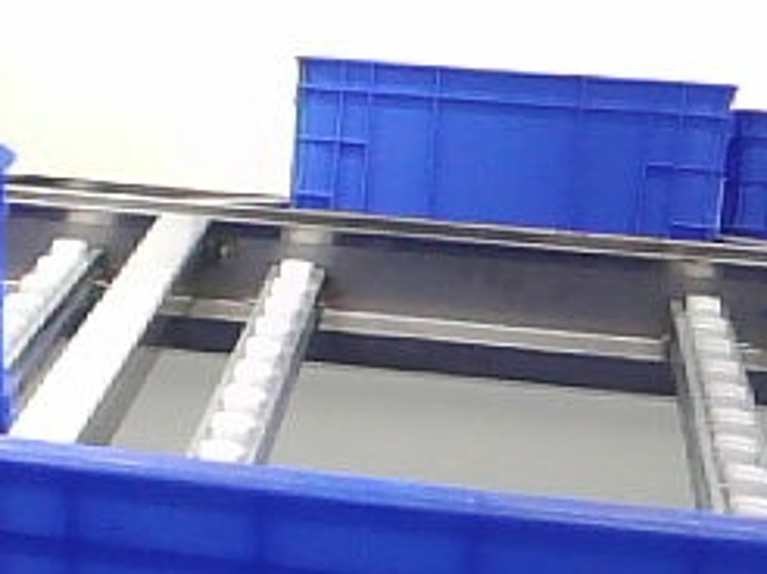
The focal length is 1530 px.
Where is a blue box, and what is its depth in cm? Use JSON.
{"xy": [419, 141], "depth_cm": 150.9}
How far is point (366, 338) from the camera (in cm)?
116.3
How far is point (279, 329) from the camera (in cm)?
105.0
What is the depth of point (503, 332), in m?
1.169
